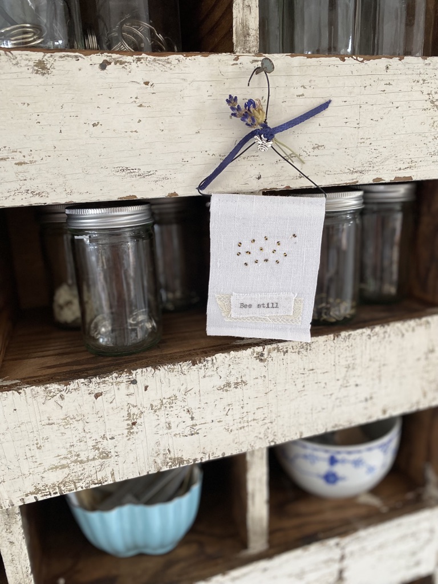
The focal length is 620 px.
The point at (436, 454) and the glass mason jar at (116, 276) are 39.0cm apart.
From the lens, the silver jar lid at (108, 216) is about 48.7cm away.
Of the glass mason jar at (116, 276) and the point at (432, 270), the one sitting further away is the point at (432, 270).
